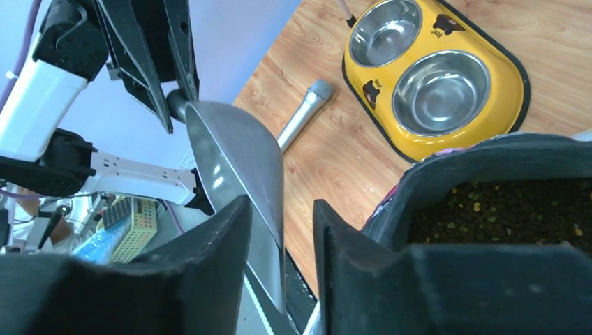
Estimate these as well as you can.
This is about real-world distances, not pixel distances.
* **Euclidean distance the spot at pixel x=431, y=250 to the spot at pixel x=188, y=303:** 5.9 cm
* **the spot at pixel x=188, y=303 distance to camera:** 7.1 cm
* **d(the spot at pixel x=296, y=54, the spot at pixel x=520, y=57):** 47.2 cm
